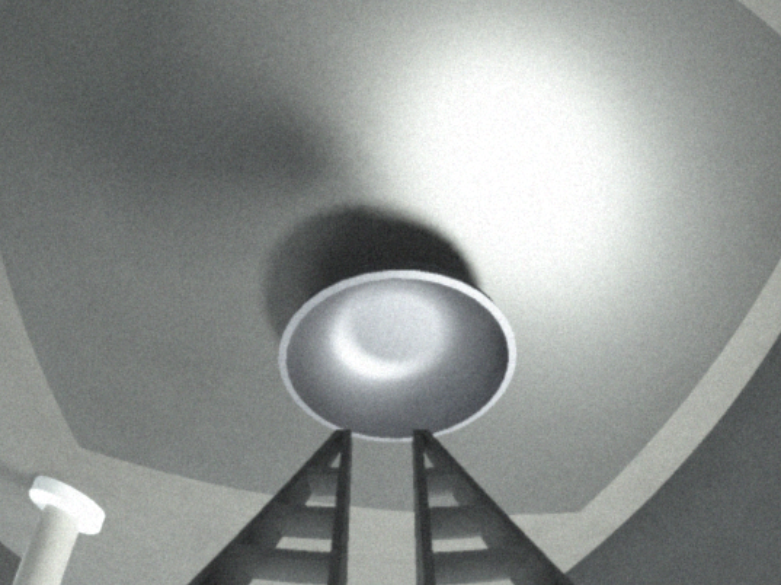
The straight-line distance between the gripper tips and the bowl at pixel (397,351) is 10 centimeters.
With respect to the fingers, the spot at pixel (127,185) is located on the left.
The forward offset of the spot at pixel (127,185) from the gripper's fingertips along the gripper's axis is 9 centimeters.
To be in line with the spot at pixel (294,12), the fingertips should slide 3 centimeters to the left.
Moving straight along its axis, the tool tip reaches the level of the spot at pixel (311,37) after 9 centimeters.
